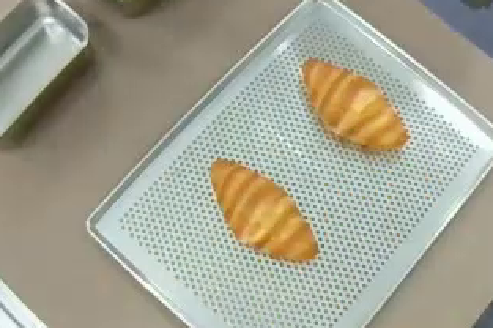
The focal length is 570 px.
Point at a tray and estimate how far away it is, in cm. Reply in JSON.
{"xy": [421, 194], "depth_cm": 65.1}
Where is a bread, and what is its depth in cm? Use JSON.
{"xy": [263, 208], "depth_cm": 58.4}
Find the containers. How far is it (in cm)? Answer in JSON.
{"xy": [14, 63], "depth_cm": 63.9}
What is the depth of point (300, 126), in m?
0.656
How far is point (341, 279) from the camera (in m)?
0.623
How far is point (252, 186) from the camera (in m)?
0.592
